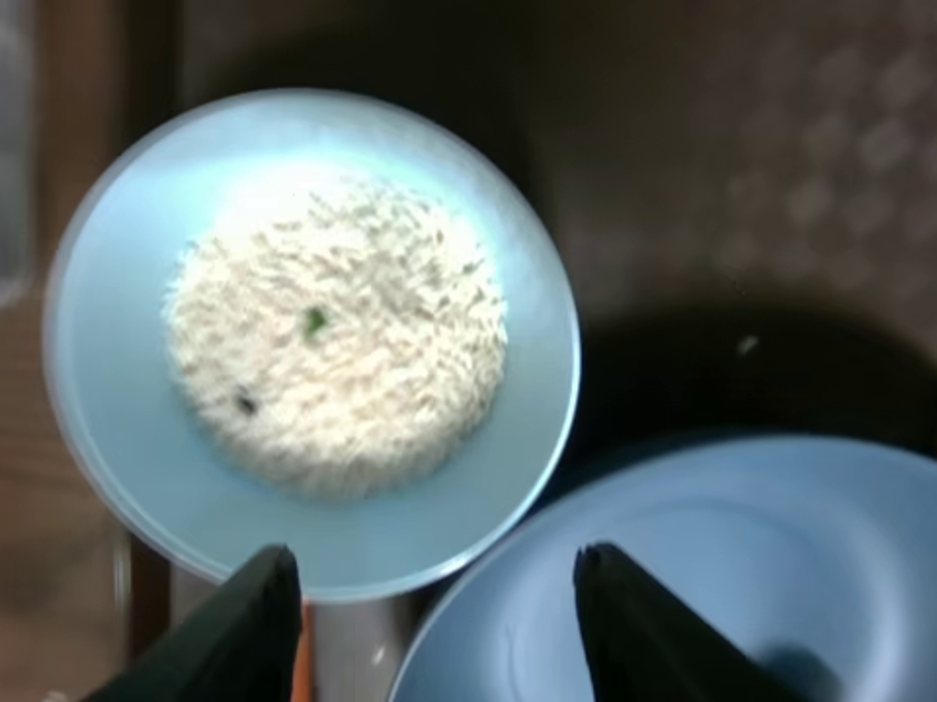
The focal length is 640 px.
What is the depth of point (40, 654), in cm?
22.1
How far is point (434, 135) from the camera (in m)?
0.129
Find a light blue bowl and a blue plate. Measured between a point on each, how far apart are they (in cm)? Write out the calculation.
Light blue bowl: at (379, 545), depth: about 17.2 cm
Blue plate: at (852, 558), depth: about 20.2 cm
Offset across the image: about 15.0 cm
Depth offset = 20.2 - 17.2 = 3.0 cm
Straight-line distance = sqrt(offset across the image^2 + depth offset^2) = sqrt(15.0^2 + 3.0^2) = 15.3 cm
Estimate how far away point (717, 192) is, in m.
0.181
